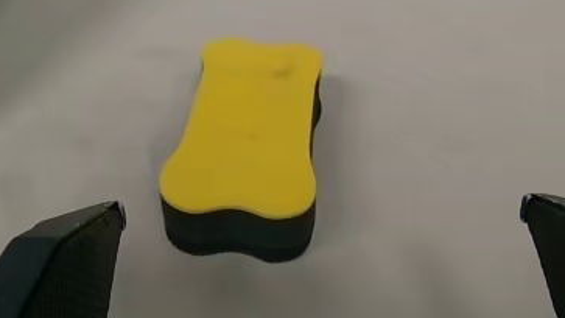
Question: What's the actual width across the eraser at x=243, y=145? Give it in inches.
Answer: 1.2 in

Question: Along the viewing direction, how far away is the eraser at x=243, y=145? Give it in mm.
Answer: 148 mm from the camera.

